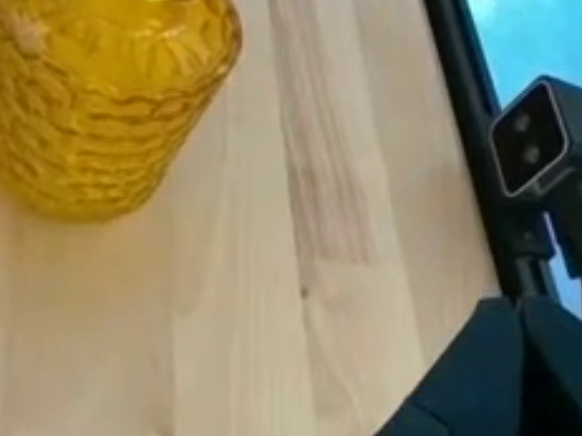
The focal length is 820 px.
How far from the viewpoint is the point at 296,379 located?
0.286 metres

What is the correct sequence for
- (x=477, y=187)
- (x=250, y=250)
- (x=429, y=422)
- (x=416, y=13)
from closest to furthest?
(x=429, y=422) → (x=250, y=250) → (x=477, y=187) → (x=416, y=13)

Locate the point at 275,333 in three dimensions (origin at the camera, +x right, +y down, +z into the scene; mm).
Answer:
(-4, 40, 294)

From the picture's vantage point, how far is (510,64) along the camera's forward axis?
1.870 meters

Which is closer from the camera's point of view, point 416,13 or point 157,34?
point 157,34

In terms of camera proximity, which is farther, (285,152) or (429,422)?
(285,152)

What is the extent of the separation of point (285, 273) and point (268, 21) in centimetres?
13.6

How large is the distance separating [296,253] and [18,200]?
97 mm

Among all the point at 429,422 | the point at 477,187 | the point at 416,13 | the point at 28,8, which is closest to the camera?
the point at 429,422

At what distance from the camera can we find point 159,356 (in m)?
0.274

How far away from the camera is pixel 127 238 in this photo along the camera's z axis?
0.966ft

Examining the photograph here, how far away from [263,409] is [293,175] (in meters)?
0.102

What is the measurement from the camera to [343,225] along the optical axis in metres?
0.333

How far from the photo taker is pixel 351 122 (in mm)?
370

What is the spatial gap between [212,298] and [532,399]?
0.215 metres

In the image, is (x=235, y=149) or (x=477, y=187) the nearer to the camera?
(x=235, y=149)

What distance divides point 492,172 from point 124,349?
186 mm

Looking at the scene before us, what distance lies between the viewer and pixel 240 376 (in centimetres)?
28.0

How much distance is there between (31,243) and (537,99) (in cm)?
21.6

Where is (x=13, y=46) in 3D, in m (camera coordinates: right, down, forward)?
(-0.074, -0.047, 0.238)

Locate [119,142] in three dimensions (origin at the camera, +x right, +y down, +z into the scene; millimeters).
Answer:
(-50, -23, 258)

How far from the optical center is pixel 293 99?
364mm

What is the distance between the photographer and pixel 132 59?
23.7 cm
